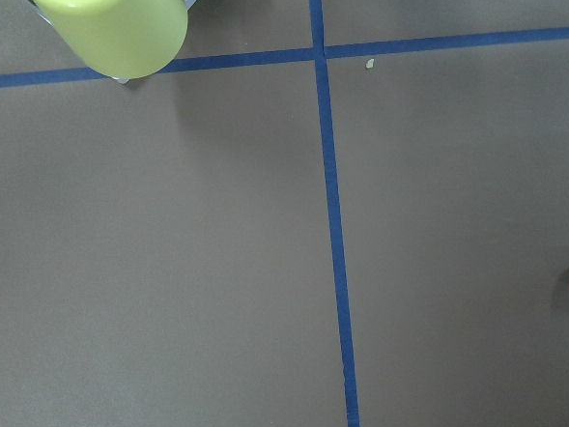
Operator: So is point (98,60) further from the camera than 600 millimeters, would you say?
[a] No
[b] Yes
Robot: [a]
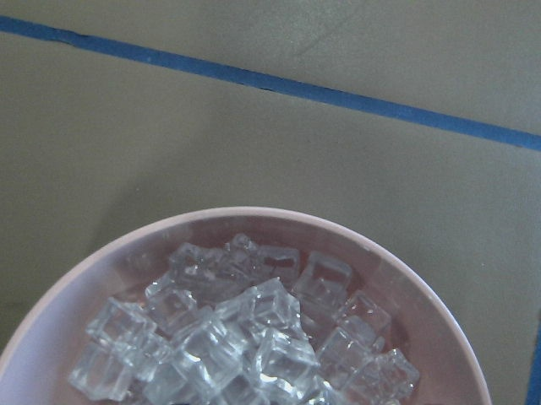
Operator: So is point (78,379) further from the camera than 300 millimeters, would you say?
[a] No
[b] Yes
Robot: [a]
